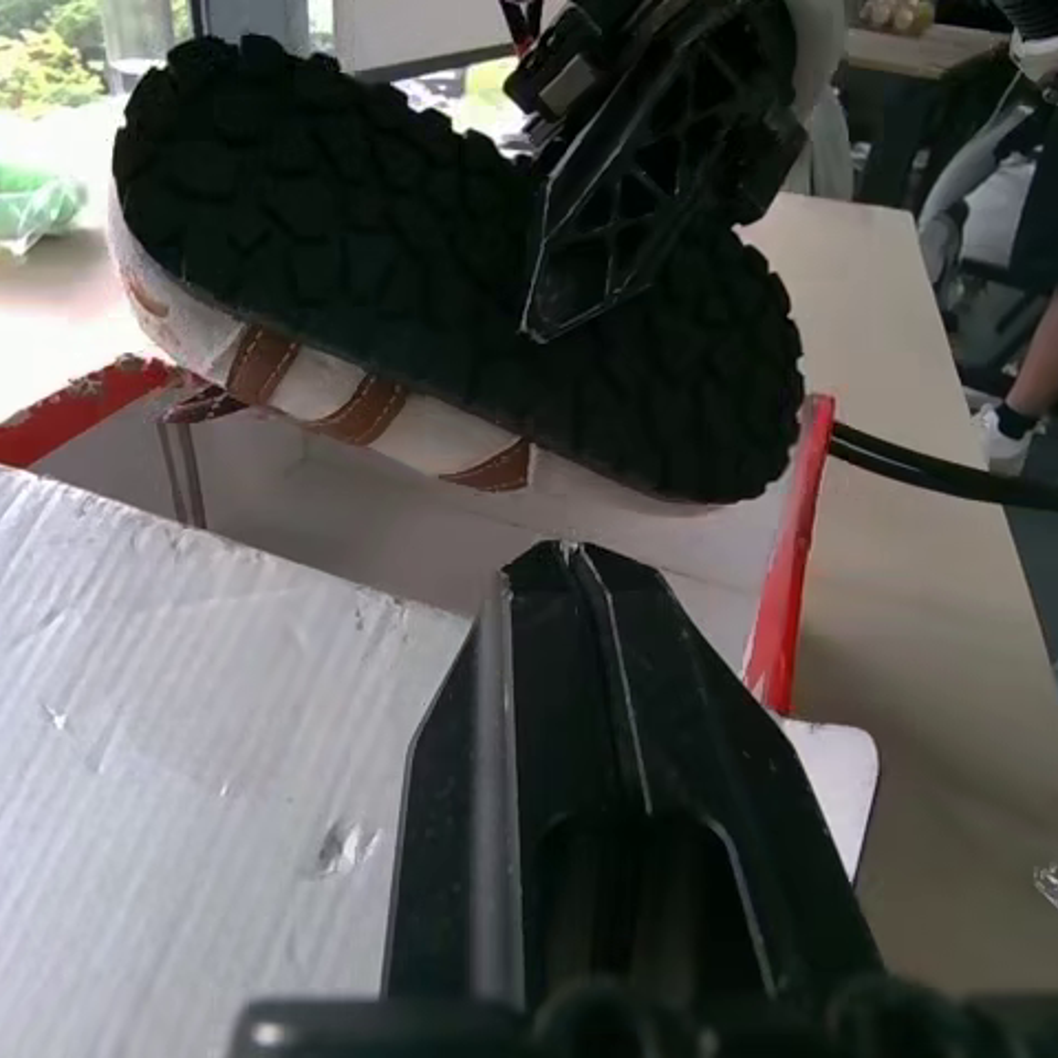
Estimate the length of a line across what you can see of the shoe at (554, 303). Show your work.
True size ≈ 14.2 cm
Edges: (123, 127), (798, 403)
Size in the image = √((798 - 123)² + (403 - 127)²) = 729 px
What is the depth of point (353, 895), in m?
0.127
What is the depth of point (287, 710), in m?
0.142
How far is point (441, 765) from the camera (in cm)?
6.1
